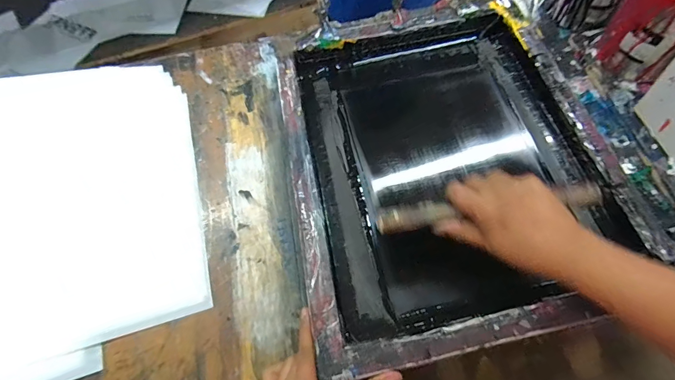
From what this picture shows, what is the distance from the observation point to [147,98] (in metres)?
0.637

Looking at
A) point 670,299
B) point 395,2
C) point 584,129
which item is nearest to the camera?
point 670,299

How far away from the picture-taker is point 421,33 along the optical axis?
0.623 m

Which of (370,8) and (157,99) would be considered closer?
(157,99)

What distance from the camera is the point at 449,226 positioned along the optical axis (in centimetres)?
39.9

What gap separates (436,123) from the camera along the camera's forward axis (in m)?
0.562

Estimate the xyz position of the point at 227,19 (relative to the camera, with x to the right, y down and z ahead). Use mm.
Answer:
(-336, -528, 1225)

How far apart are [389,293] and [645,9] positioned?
503 mm

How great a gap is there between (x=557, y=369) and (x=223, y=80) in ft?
2.222

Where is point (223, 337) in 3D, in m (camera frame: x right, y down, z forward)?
(-0.135, 0.177, 0.481)

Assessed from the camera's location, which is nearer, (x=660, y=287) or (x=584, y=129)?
(x=660, y=287)

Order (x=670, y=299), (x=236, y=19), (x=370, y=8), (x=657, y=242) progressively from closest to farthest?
(x=670, y=299)
(x=657, y=242)
(x=370, y=8)
(x=236, y=19)

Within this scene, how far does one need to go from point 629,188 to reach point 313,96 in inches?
17.66

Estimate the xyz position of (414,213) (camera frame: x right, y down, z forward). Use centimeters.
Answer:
(8.5, 2.6, 41.0)

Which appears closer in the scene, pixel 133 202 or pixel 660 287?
pixel 660 287

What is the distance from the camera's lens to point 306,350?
0.396 metres

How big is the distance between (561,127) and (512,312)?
11.47 inches

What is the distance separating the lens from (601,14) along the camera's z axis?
57.9cm

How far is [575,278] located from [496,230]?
83 mm

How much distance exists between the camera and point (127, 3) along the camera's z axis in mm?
1337

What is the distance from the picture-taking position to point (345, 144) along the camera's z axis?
0.560 m

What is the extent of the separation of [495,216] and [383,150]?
0.219m

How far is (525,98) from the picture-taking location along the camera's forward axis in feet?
1.815
